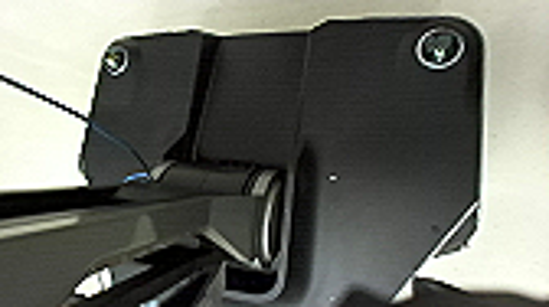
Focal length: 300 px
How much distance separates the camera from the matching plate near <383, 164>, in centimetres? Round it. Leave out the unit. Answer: 39
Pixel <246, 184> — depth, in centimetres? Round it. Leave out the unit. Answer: 35
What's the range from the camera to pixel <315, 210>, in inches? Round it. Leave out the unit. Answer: 16
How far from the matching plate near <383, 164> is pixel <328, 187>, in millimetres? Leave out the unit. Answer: 78
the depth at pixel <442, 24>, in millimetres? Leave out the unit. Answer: 388
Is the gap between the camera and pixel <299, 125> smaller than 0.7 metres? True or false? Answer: true
